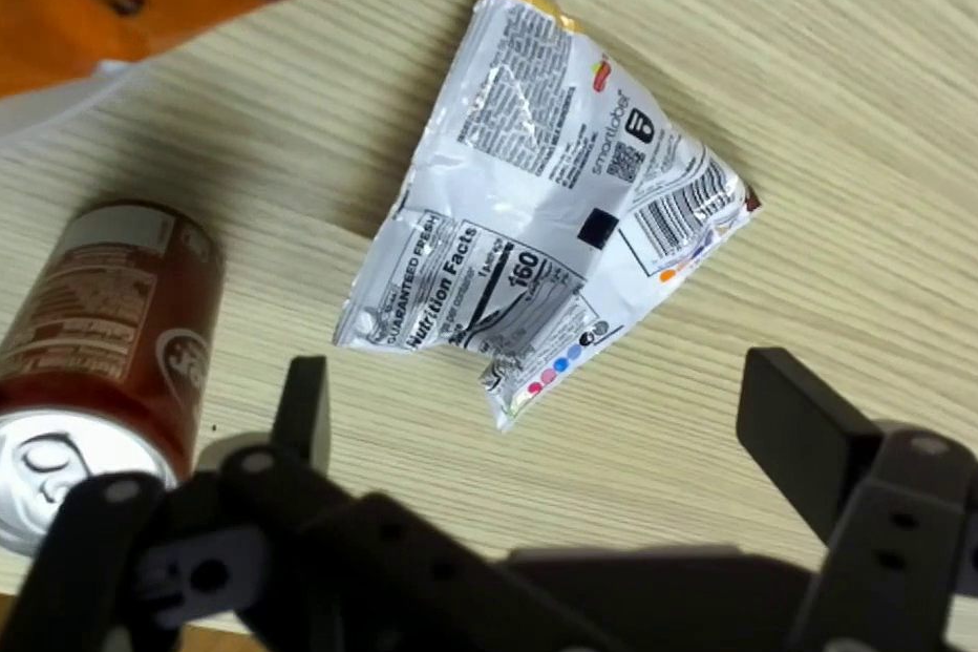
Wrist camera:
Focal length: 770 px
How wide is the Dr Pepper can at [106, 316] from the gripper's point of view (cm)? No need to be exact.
6cm
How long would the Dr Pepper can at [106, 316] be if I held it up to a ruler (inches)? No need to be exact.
4in
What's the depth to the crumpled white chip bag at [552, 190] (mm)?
243mm
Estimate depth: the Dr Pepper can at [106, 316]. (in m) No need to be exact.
0.20m
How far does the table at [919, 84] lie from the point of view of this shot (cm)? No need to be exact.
26cm
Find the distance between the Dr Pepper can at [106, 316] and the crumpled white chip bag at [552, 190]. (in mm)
138mm
